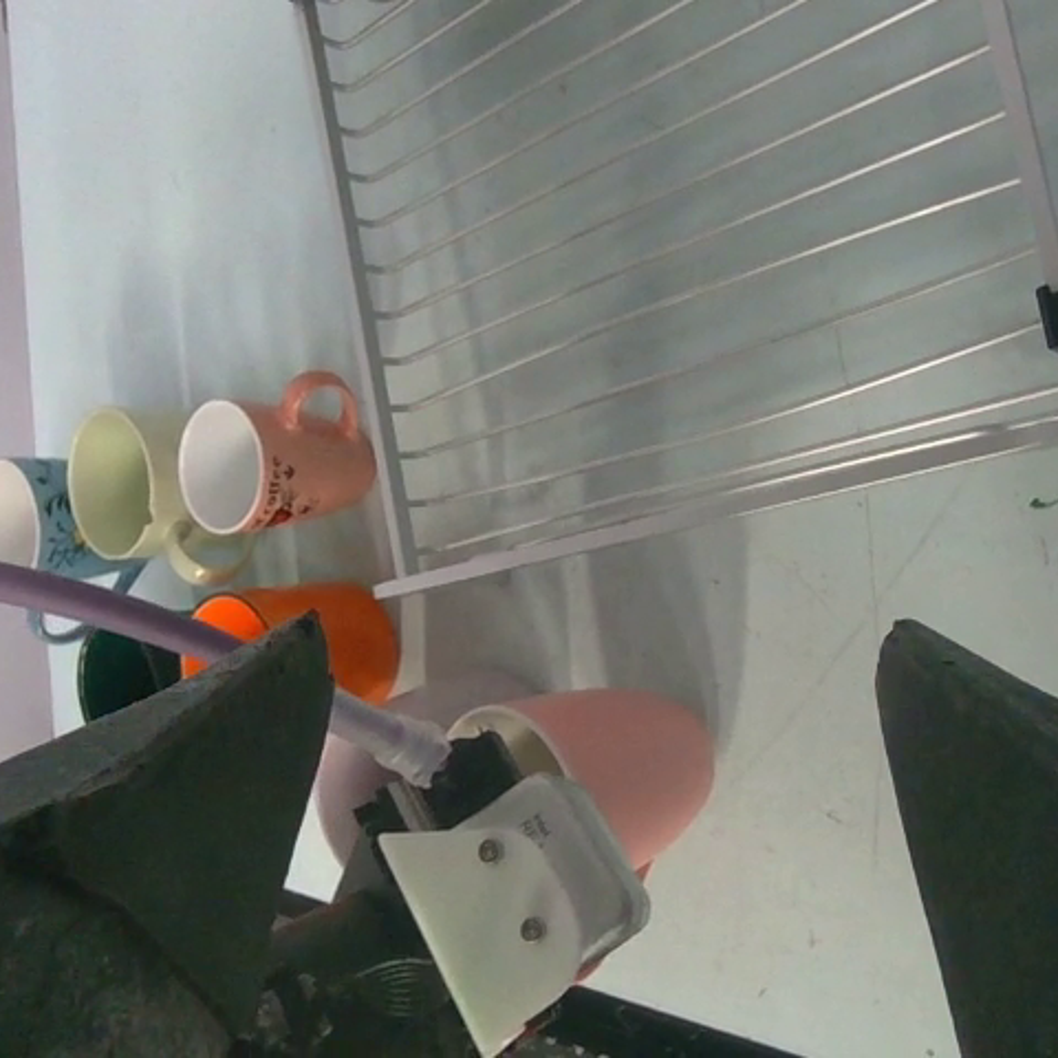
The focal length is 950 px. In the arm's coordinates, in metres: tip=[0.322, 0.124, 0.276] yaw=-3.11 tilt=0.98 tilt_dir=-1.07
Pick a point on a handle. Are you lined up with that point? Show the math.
Handle: pixel (314, 380)
Going straight down, the gripper lands at: (981, 543)
Error right in the picture ≈ -0.307 m
Error up in the picture ≈ 0.073 m
Picture right, in the arm's axes = (cos(yaw), sin(yaw)) = (cos(-3.11), sin(-3.11)) = (-1.000, -0.032)
Picture up, in the arm's axes = (-sin(yaw), cos(yaw)) = (0.032, -1.000)
Move = error right × picture right + error up × picture up = -0.307 × (-1.000, -0.032) + 0.073 × (0.032, -1.000) = (0.309, -0.063) m
Target = tip + move = (0.322, 0.124) + (0.309, -0.063) = (0.631, 0.061) m
Length of the move = √(0.309² + (-0.063)²) = 0.315 m
Lined up (within 0.02 m)? 0.315 ≥ 0.02, so no
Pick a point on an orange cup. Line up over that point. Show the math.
Orange cup: pixel (366, 633)
Going straight down, the gripper lands at: (981, 543)
Error right in the picture ≈ -0.320 m
Error up in the picture ≈ -0.063 m
Picture right, in the arm's axes = (cos(yaw), sin(yaw)) = (cos(-3.11), sin(-3.11)) = (-1.000, -0.032)
Picture up, in the arm's axes = (-sin(yaw), cos(yaw)) = (0.032, -1.000)
Move = error right × picture right + error up × picture up = -0.320 × (-1.000, -0.032) + (-0.063) × (0.032, -1.000) = (0.318, 0.073) m
Target = tip + move = (0.322, 0.124) + (0.318, 0.073) = (0.640, 0.197) m
Length of the move = √(0.318² + 0.073²) = 0.326 m
Lined up before the move (within 0.02 m)? 0.326 ≥ 0.02, so no
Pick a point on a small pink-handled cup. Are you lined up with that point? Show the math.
Small pink-handled cup: pixel (276, 463)
Going straight down, the gripper lands at: (981, 543)
Error right in the picture ≈ -0.318 m
Error up in the picture ≈ 0.031 m
Picture right, in the arm's axes = (cos(yaw), sin(yaw)) = (cos(-3.11), sin(-3.11)) = (-1.000, -0.032)
Picture up, in the arm's axes = (-sin(yaw), cos(yaw)) = (0.032, -1.000)
Move = error right × picture right + error up × picture up = -0.318 × (-1.000, -0.032) + 0.031 × (0.032, -1.000) = (0.319, -0.021) m
Target = tip + move = (0.322, 0.124) + (0.319, -0.021) = (0.641, 0.103) m
Length of the move = √(0.319² + (-0.021)²) = 0.320 m
Lined up (within 0.02 m)? 0.320 ≥ 0.02, so no
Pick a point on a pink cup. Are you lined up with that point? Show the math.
Pink cup: pixel (620, 739)
Going straight down, the gripper lands at: (981, 543)
Error right in the picture ≈ -0.120 m
Error up in the picture ≈ -0.079 m
Picture right, in the arm's axes = (cos(yaw), sin(yaw)) = (cos(-3.11), sin(-3.11)) = (-1.000, -0.032)
Picture up, in the arm's axes = (-sin(yaw), cos(yaw)) = (0.032, -1.000)
Move = error right × picture right + error up × picture up = -0.120 × (-1.000, -0.032) + (-0.079) × (0.032, -1.000) = (0.117, 0.083) m
Target = tip + move = (0.322, 0.124) + (0.117, 0.083) = (0.439, 0.207) m
Length of the move = √(0.117² + 0.083²) = 0.143 m
Lined up (within 0.02 m)? 0.143 ≥ 0.02, so no
